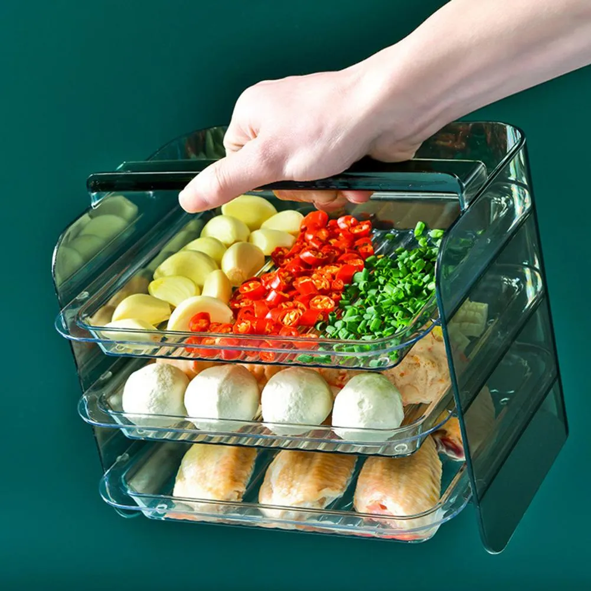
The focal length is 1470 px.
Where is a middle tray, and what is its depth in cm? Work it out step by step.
Position in the image: (258, 430)
Edges: (78, 410), (438, 427)
Apparent size = √((438 − 78)² + (427 − 410)²) = 360 px
Actual size ≈ 21.9 cm
Depth = focal length × actual size ÷ apparent size = 1470 × 21.9 ÷ 360 = 89.4 cm
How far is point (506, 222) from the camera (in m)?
0.89
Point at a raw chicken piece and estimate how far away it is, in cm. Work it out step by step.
Position in the image: (402, 489)
Edges: (371, 513), (438, 457)
Apparent size = √((438 − 371)² + (513 − 457)²) = 87 px
Actual size ≈ 5.4 cm
Depth = focal length × actual size ÷ apparent size = 1470 × 5.4 ÷ 87 = 91.2 cm
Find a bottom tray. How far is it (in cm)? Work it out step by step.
Position in the image: (340, 518)
Edges: (103, 483), (455, 515)
Apparent size = √((455 − 103)² + (515 − 483)²) = 353 px
Actual size ≈ 22.2 cm
Depth = focal length × actual size ÷ apparent size = 1470 × 22.2 ÷ 353 = 92.4 cm
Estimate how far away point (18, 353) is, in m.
1.19
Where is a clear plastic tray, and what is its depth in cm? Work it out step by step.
Position in the image: (286, 348)
Edges: (63, 333), (521, 212)
Apparent size = √((521 − 63)² + (333 − 212)²) = 474 px
Actual size ≈ 28.7 cm
Depth = focal length × actual size ÷ apparent size = 1470 × 28.7 ÷ 474 = 89.0 cm
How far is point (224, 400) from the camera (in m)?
0.88
